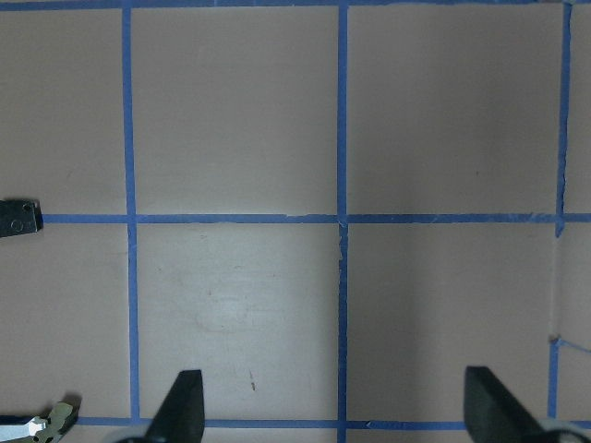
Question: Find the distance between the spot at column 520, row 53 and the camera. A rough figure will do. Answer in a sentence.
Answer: The scene depth at the spot at column 520, row 53 is 467 mm.

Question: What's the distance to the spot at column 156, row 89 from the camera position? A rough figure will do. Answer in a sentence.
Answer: The range from the camera to the spot at column 156, row 89 is 478 mm.

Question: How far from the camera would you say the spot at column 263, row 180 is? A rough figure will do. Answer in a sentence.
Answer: From the look of it, the spot at column 263, row 180 is 482 mm from the camera.

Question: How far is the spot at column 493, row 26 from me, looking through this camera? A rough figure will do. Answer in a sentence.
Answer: The scene depth at the spot at column 493, row 26 is 466 mm.

